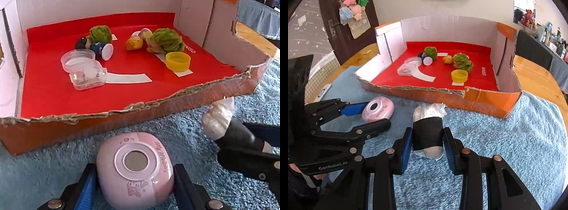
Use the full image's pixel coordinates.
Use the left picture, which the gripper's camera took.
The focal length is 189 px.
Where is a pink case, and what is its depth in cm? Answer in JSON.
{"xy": [136, 175], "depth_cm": 10.1}
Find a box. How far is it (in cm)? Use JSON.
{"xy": [104, 119], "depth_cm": 11.4}
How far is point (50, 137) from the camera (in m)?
0.120
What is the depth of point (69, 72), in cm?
19.3
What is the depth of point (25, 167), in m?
0.124
